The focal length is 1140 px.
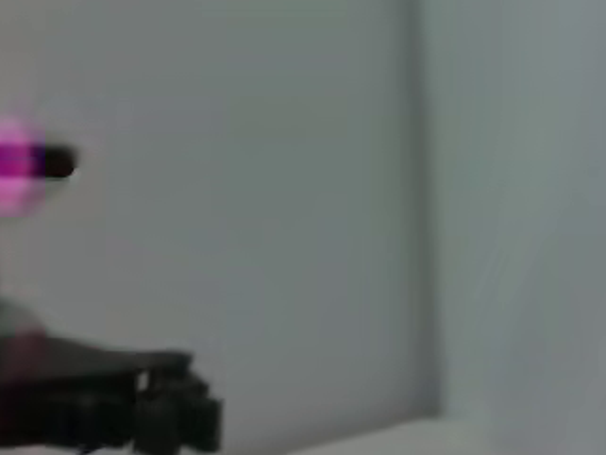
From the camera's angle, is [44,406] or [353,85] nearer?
[44,406]

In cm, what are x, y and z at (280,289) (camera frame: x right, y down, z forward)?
(-1.9, 5.3, 96.6)

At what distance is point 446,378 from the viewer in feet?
3.31

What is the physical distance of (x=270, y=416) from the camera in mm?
989

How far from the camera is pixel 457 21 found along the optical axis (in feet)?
2.86

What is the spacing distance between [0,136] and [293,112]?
9.01 inches

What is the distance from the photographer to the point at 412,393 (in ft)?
3.41

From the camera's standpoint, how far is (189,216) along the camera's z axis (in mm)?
919

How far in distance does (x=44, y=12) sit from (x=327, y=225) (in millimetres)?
289

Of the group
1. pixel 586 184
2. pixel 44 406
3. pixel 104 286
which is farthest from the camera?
pixel 104 286

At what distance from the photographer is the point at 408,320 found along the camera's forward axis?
3.345 ft

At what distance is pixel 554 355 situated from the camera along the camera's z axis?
851mm

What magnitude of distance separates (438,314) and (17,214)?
1.195 feet

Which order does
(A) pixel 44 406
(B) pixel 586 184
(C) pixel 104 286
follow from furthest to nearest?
(C) pixel 104 286, (B) pixel 586 184, (A) pixel 44 406

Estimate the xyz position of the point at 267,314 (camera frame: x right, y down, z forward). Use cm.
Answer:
(-3.0, 7.3, 96.7)

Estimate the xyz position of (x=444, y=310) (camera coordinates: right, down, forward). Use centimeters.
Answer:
(12.2, 7.2, 98.5)

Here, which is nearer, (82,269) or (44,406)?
(44,406)

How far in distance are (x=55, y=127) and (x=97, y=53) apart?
0.06m

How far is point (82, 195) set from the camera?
883 mm

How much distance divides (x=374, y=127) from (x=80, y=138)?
244mm

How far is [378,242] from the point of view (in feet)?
3.24

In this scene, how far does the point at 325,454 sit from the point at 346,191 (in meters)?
0.23

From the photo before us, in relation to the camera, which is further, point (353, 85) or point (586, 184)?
point (353, 85)
